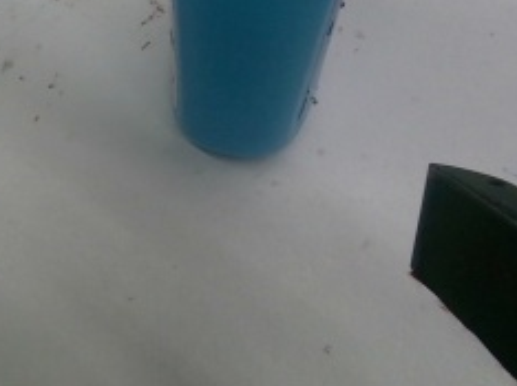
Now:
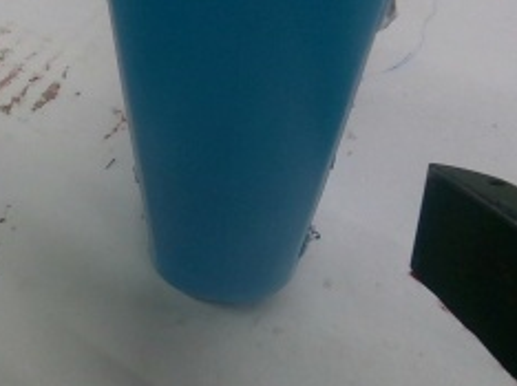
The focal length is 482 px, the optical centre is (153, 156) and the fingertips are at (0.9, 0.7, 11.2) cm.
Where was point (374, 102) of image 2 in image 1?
[387, 8]
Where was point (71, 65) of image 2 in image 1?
out of view
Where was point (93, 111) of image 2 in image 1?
[132, 0]
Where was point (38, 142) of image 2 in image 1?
[83, 23]
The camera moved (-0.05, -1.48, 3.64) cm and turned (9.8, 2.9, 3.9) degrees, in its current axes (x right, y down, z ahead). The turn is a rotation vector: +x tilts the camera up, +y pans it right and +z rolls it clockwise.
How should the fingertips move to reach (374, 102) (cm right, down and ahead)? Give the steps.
Match in image 1: (387, 8)
Lens distortion: small
With the camera's turn undone = (387, 8) rotated by (-9.8, -2.9, -3.9) degrees = (342, 83)
Shift in x = 342 - 374 = -32 px
Pixels from centre = 342 - 153 = 189 px
Depth = (focal length · move right - pixels from centre · move ahead) / shift = (482 · (-0.05) - 189 · 3.64) / (-32) = (-24.1 - 687.96) / (-32) = -712.06 / (-32) = 22.3 cm
Right of the camera = (x - centre x) · depth / focal length = (374 - 153) · 22.3 / 482 = 10.2 cm
Down from the camera = (y - centre y) · depth / focal length = (102 - 156) · 22.3 / 482 = -2.5 cm
From the fingertips = (right, down, depth) - fingertips = (10.2, -2.5, 22.3) - (0.9, 0.7, 11.2) = (9.3, -3.2, 11.1) cm
Between the fingers? no
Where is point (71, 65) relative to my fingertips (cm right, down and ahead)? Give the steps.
Match in image 1: out of view, so can't triangulate
Depth by eye ≈ 24.2 cm
Right of the camera = (x - centre x) · depth / focal length = (71 - 153) · 24.2 / 482 = -4.1 cm
Down from the camera = (y - centre y) · depth / focal length = (65 - 156) · 24.2 / 482 = -4.6 cm
From the fingertips = (right, down, depth) - fingertips = (-4.1, -4.6, 24.2) - (0.9, 0.7, 11.2) = (-5.0, -5.3, 13.0) cm
Between the fingers? no
